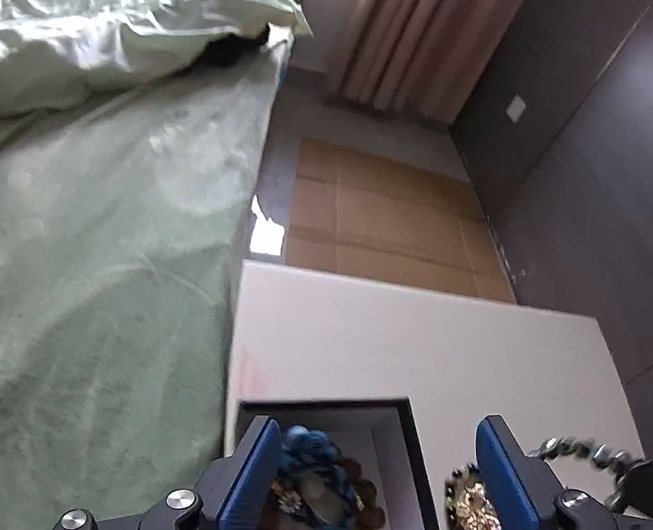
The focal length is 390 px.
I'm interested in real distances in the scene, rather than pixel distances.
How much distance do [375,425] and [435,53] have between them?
157.0cm

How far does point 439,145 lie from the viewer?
1.621 metres

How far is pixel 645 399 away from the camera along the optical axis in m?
0.572

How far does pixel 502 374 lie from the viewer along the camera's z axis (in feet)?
1.077

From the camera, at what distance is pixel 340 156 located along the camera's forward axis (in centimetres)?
132.7

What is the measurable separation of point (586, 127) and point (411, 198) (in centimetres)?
61.7

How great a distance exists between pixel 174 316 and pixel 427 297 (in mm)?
231

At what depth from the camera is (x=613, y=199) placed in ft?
2.513

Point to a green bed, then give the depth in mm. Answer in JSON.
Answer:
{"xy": [56, 292], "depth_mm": 263}

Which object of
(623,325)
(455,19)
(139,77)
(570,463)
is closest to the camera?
(570,463)

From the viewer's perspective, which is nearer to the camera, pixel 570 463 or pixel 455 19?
pixel 570 463

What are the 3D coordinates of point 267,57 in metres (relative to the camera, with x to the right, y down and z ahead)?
(-0.125, -0.411, 0.688)

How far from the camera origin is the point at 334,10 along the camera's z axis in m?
1.365

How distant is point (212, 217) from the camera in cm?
37.1

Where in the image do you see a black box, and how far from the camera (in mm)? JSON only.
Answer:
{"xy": [424, 514], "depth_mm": 185}

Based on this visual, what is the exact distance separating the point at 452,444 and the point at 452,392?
4.8 centimetres

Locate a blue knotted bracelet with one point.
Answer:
[319, 482]

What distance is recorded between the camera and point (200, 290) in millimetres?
312

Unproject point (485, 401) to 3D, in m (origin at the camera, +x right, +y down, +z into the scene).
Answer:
(0.138, 0.118, 0.305)

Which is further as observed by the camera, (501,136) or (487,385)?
(501,136)
